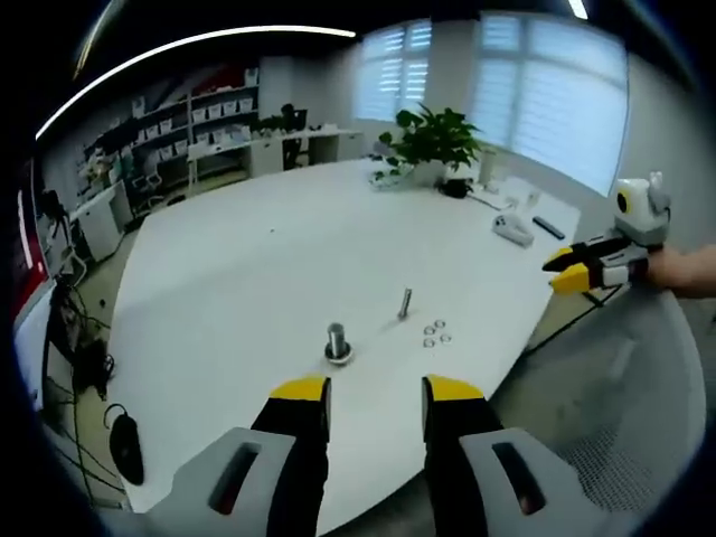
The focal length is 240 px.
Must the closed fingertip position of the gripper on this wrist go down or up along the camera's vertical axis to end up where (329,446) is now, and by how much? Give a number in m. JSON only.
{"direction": "down", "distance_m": 0.150}

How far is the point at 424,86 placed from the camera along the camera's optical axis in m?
2.351

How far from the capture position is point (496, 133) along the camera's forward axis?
6.588ft

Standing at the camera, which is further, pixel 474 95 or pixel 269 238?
pixel 474 95

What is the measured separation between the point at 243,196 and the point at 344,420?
2.836ft

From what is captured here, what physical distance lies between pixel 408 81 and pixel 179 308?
359.4cm

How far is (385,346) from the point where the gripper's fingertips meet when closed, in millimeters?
223

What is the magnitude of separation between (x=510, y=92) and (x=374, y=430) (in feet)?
9.487

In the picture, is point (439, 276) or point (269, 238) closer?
point (439, 276)

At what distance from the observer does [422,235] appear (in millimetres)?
611

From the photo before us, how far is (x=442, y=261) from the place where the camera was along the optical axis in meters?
0.524

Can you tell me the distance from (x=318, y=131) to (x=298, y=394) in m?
3.765

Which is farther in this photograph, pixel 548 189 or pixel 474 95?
pixel 474 95

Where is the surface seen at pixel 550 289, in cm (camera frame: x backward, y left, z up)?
(-47.2, -44.2, -4.0)

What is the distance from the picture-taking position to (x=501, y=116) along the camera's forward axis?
73.32 inches

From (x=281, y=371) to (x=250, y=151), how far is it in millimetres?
3039

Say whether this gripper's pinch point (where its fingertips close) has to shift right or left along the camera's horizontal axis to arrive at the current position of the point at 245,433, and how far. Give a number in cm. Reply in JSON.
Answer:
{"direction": "left", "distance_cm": 3.9}

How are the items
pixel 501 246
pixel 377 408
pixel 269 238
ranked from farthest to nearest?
pixel 501 246 → pixel 269 238 → pixel 377 408

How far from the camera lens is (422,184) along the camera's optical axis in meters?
0.949

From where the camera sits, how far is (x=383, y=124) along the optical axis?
317.6 cm

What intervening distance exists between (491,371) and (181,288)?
1.991ft

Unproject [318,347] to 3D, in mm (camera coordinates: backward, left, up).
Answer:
(-328, 81, -108)

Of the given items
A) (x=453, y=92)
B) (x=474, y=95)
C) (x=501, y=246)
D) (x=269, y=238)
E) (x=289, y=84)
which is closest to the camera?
(x=269, y=238)

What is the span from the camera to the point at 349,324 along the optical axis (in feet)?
1.198

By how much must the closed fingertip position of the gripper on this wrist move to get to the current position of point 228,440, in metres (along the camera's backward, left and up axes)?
(0.074, 0.043, -0.002)

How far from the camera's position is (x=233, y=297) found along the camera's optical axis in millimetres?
385

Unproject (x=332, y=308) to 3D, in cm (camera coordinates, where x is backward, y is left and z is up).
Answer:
(-39.0, 6.9, -5.9)
